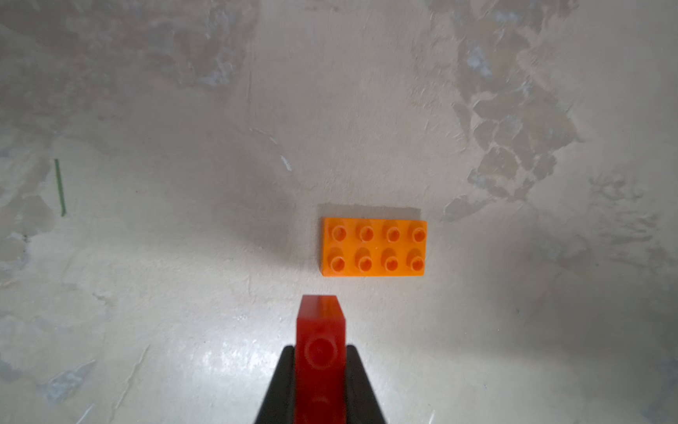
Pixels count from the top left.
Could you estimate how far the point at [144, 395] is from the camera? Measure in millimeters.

138

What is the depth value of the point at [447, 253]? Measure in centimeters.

17.6

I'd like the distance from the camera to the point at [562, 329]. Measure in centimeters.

20.1

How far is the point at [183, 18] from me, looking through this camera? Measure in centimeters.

13.3

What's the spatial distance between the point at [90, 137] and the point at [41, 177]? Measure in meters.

0.030

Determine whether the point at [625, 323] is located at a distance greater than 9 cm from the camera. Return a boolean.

true

